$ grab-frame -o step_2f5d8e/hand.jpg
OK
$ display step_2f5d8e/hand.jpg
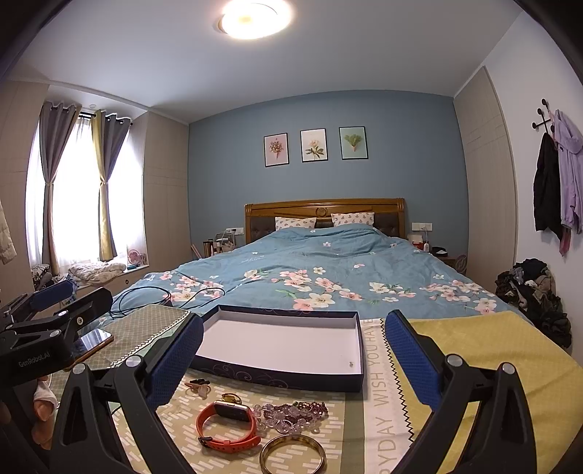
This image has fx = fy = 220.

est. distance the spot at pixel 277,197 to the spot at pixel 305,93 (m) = 1.39
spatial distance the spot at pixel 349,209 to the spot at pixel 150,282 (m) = 1.95
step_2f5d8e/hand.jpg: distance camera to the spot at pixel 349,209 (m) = 2.27
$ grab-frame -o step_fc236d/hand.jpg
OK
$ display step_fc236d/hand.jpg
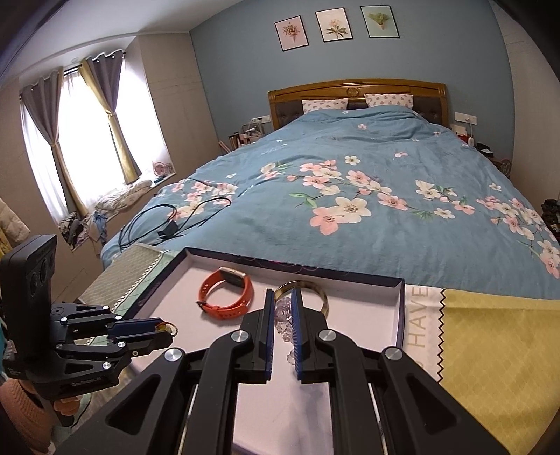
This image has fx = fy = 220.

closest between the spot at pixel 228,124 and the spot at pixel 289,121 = spot at pixel 289,121
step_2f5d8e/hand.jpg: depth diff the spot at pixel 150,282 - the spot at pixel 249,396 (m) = 0.74
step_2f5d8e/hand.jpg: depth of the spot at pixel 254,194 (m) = 2.61
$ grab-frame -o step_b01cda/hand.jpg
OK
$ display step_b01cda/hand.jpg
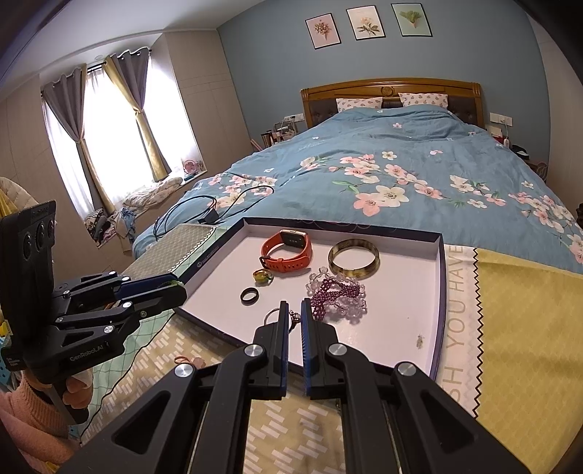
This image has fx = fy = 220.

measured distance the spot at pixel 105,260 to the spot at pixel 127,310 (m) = 2.08
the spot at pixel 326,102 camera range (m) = 1.84
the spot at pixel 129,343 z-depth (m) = 0.23
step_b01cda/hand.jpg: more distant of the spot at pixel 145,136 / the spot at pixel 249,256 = spot at pixel 145,136
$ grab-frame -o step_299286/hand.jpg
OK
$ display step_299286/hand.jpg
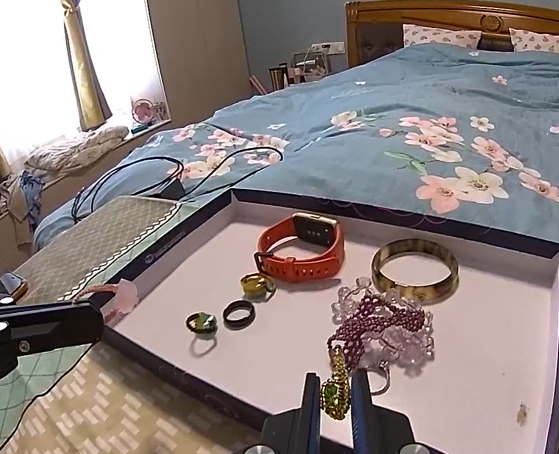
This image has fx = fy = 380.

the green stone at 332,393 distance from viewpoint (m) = 0.13
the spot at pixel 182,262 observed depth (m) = 0.33
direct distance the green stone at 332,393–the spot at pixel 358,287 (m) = 0.12
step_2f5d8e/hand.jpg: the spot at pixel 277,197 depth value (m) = 2.55
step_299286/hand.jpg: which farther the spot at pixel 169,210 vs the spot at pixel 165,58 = spot at pixel 165,58
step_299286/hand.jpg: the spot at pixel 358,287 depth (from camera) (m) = 0.24
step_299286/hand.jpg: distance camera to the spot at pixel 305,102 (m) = 1.22
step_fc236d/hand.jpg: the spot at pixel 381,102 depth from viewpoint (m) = 1.36
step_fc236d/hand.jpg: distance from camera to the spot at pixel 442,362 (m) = 0.13
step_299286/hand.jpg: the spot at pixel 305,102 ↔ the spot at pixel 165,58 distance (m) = 1.55
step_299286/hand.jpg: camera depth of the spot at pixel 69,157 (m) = 1.94
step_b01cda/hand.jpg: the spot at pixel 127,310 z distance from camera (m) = 0.12
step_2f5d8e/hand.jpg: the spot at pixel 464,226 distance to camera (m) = 2.04
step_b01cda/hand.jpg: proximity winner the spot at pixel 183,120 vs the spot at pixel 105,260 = spot at pixel 105,260
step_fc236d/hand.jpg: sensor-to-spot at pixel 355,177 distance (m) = 0.63
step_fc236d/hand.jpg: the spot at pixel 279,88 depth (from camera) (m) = 1.88
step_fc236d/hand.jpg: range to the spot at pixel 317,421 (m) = 0.12
